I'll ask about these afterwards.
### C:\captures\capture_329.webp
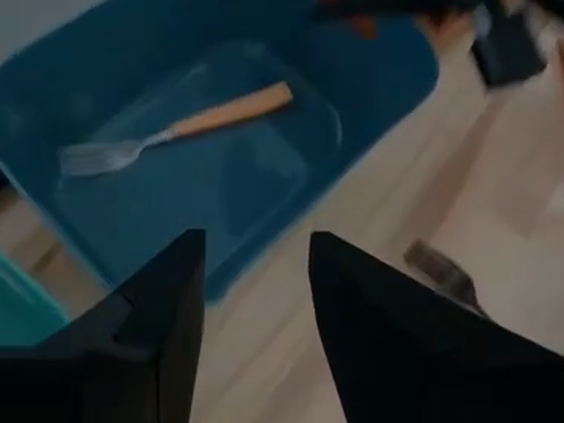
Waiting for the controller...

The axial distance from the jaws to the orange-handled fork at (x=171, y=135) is 29.4 centimetres.
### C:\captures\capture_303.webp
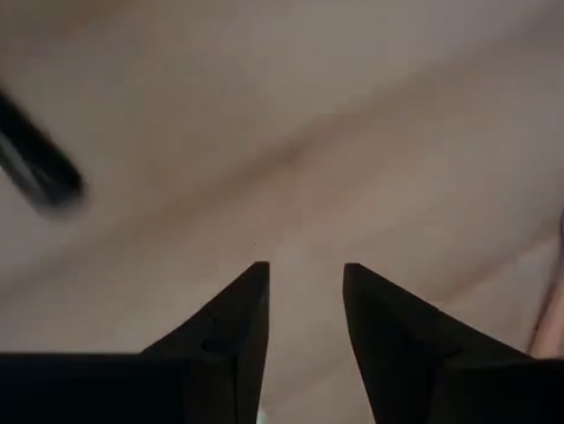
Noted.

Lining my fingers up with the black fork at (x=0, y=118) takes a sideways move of 10.2 centimetres left.
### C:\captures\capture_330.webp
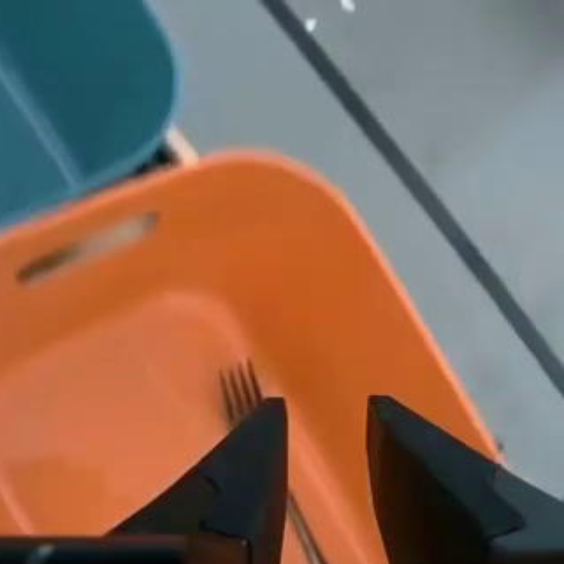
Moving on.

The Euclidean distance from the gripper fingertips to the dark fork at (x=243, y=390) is 20.9 centimetres.
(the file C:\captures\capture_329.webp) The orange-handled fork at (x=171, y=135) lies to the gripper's left.
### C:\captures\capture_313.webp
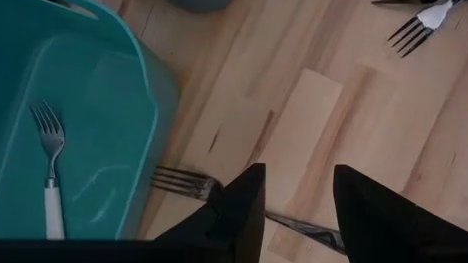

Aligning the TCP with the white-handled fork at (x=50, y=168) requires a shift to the left.
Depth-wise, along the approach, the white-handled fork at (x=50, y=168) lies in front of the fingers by 18.2 centimetres.
